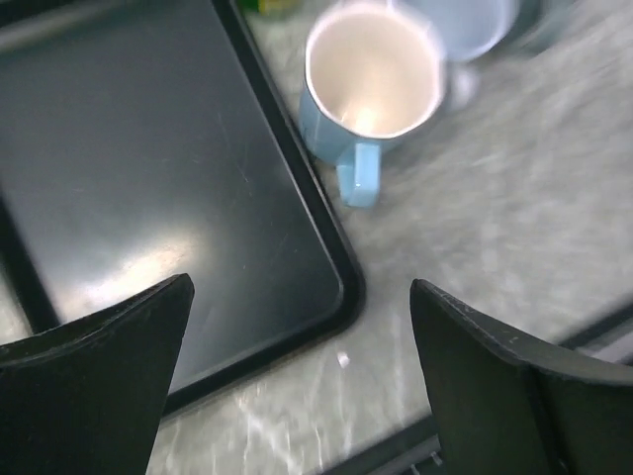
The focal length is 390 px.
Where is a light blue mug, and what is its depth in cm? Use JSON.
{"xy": [374, 86], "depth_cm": 25.9}
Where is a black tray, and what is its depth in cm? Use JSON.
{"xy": [148, 131], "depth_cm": 31.2}
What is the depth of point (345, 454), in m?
0.316
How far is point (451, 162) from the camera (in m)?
0.343
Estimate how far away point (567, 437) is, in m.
0.063
